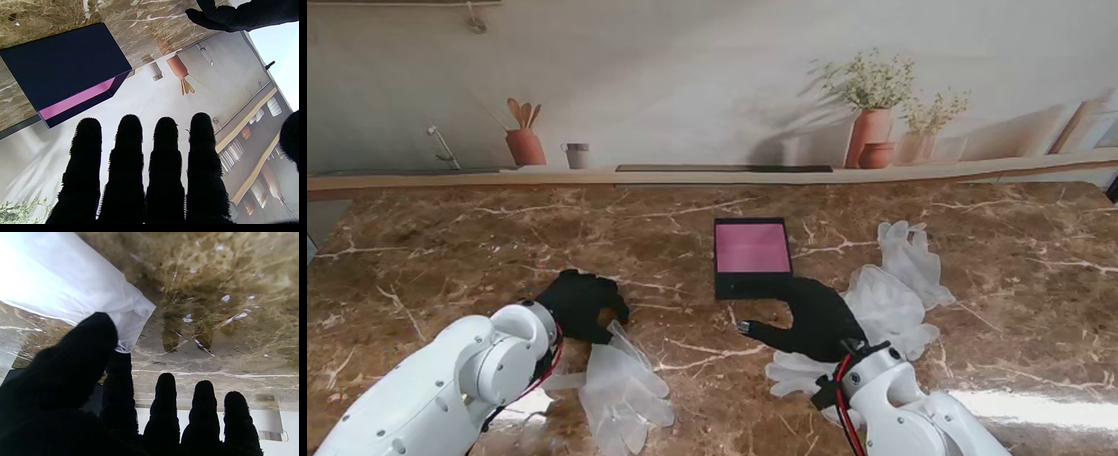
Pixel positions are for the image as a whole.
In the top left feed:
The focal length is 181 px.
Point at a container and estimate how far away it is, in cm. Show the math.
Location: (63, 63)
Opposite edges: (22, 90), (116, 42)
Apparent size = √((116 − 22)² + (90 − 42)²) = 106 px
True size ≈ 12.4 cm
Depth = focal length × true size ÷ apparent size = 181 × 12.4 ÷ 106 = 21.2 cm
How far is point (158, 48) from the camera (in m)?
0.52
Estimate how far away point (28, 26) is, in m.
0.18
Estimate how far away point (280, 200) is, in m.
0.89
